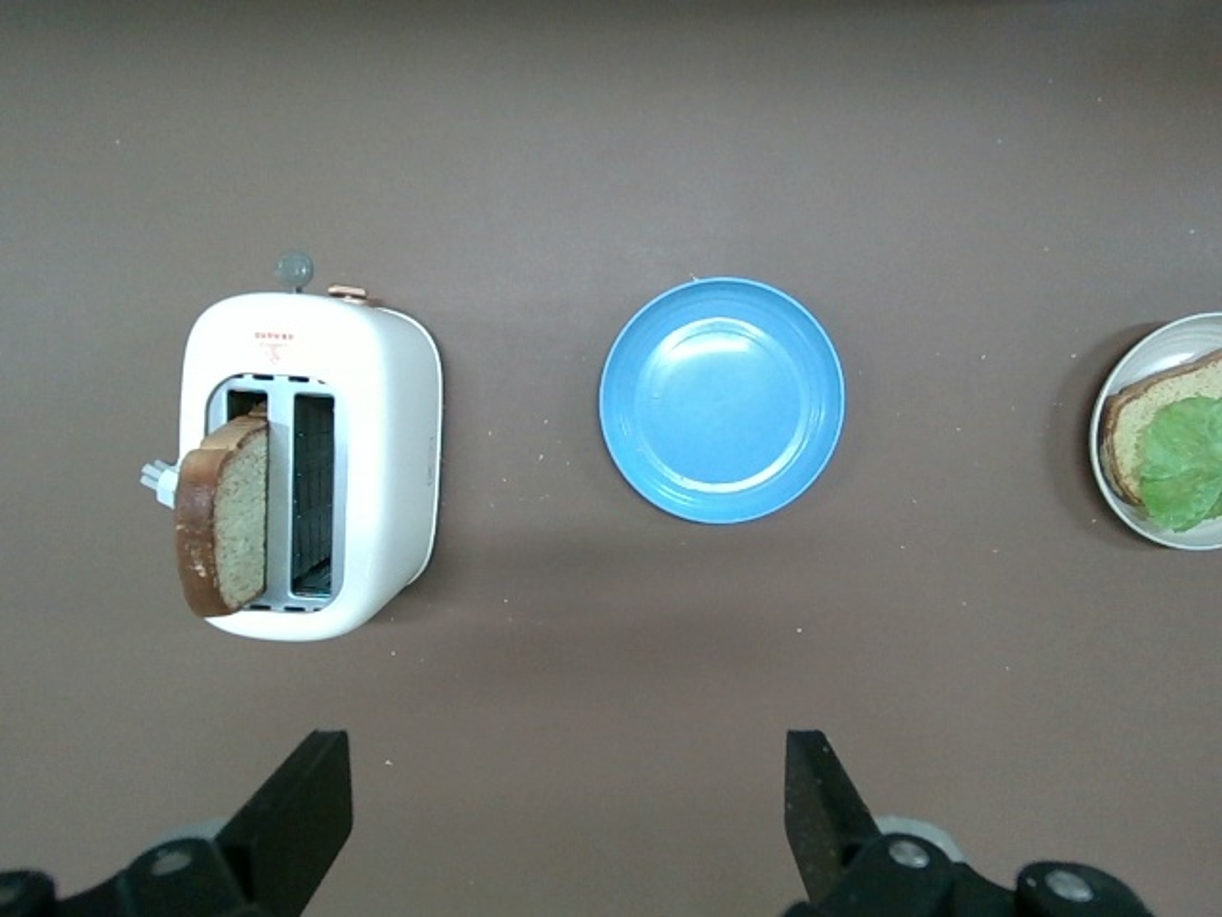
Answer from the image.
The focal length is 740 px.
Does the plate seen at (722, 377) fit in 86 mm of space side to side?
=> no
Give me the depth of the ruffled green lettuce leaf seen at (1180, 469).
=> 593 mm
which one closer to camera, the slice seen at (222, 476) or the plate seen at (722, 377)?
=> the slice
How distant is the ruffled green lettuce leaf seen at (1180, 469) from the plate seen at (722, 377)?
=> 377 mm
